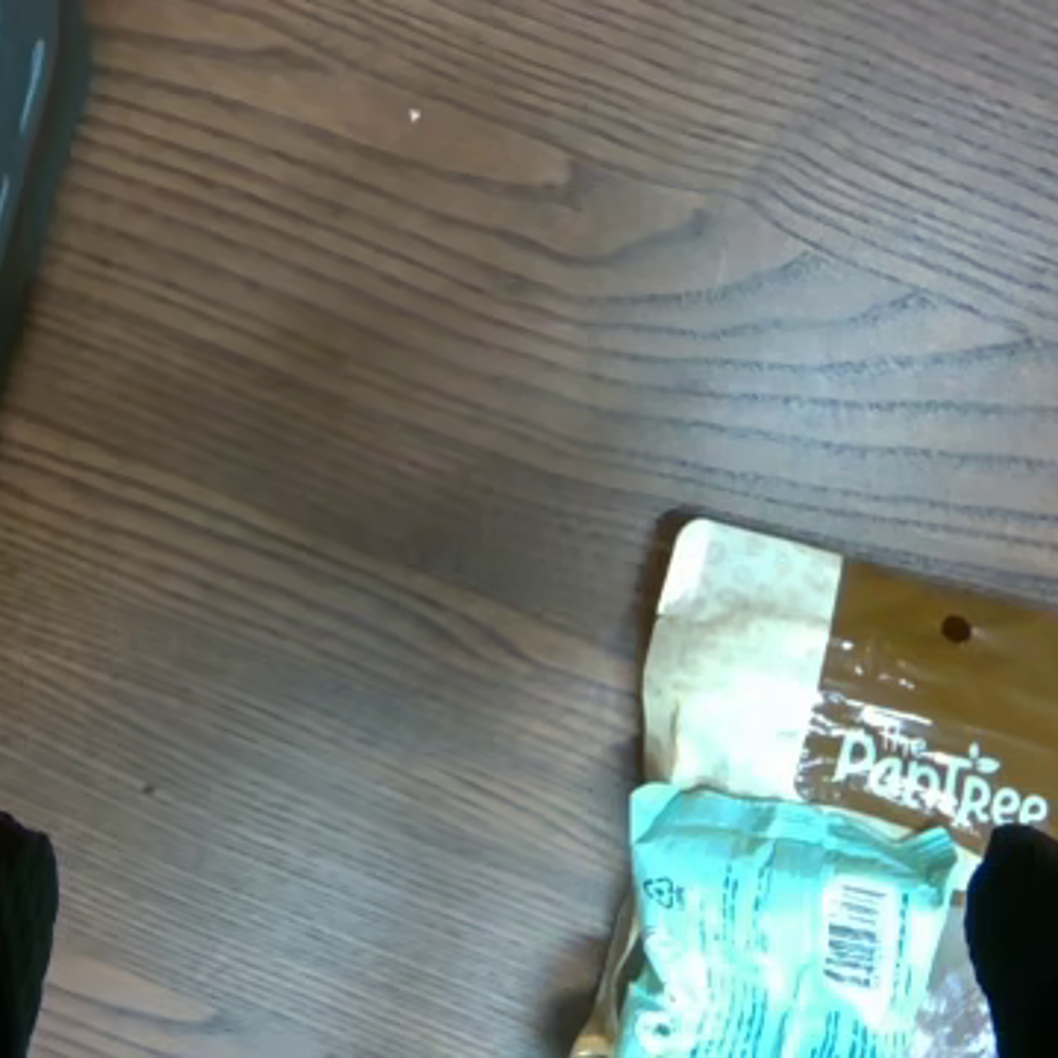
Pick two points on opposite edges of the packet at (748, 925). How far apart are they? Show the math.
Real size ≈ 7.1 cm
Opposite edges: (645, 921), (936, 935)
Apparent size = √((936 - 645)² + (935 - 921)²) = 291 px
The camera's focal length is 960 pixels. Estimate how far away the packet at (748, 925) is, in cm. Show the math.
Depth = focal length × real size / apparent size = 960 × 7.1 / 291 = 23.4 cm
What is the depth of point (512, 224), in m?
0.259
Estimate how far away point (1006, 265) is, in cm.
25.3
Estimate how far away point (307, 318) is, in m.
0.267
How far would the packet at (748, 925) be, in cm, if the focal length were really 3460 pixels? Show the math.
Depth = focal length × real size / apparent size = 3460 × 7.1 / 291 = 84.4 cm
